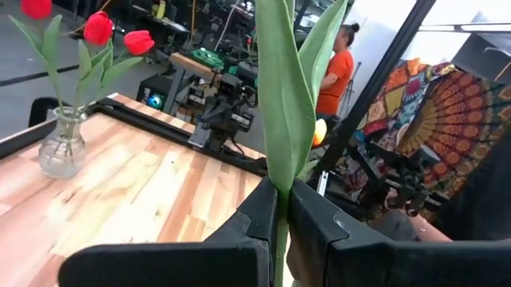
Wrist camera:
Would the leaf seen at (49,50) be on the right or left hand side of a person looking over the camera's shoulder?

Left

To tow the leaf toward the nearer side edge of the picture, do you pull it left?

Yes

